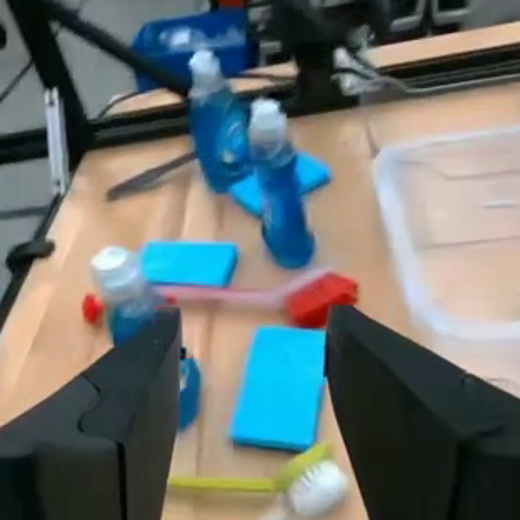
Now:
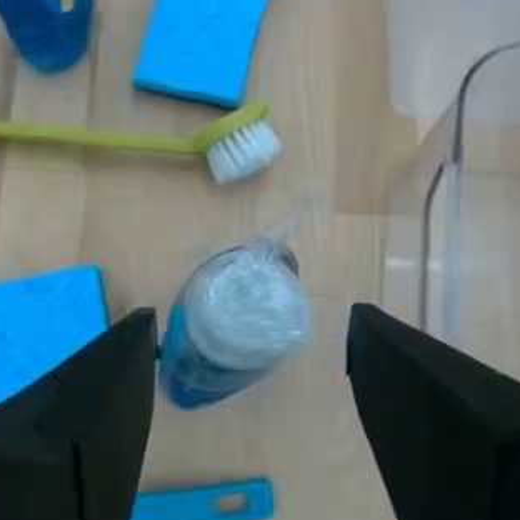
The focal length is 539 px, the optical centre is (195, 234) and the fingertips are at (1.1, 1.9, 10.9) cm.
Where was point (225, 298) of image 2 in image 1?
out of view
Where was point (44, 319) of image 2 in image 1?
out of view
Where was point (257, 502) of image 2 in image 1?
out of view
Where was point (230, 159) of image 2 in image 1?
[305, 492]
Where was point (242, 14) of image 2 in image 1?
[305, 378]
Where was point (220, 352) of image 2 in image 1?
out of view
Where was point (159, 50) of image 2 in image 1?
[248, 411]
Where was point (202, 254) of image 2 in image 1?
out of view
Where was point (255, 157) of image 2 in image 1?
[324, 489]
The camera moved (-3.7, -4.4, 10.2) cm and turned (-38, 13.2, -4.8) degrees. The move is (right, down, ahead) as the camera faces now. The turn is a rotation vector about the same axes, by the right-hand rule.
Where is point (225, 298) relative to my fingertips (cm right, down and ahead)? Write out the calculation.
Same point in image 1: out of view, so can't triangulate
Estimated depth: about 13.0 cm
Right of the camera = (x - centre x) * depth / focal length = (225 - 195) * 13.0 / 539 = 0.7 cm
Down from the camera = (y - centre y) * depth / focal length = (298 - 234) * 13.0 / 539 = 1.5 cm
Offset = (right, down, depth) - fingertips = (0.7, 1.5, 13.0) - (1.1, 1.9, 10.9) = (-0.4, -0.4, 2.1) cm
Is that point where the fingertips would close? no
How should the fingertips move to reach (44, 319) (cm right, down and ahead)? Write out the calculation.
Same point in image 1: out of view, so can't triangulate
Estimated depth: about 27.6 cm
Right of the camera = (x - centre x) * depth / focal length = (44 - 195) * 27.6 / 539 = -7.7 cm
Down from the camera = (y - centre y) * depth / focal length = (319 - 234) * 27.6 / 539 = 4.4 cm
Offset = (right, down, depth) - fingertips = (-7.7, 4.4, 27.6) - (1.1, 1.9, 10.9) = (-8.8, 2.5, 16.7) cm
Is that point where the fingertips would close? no
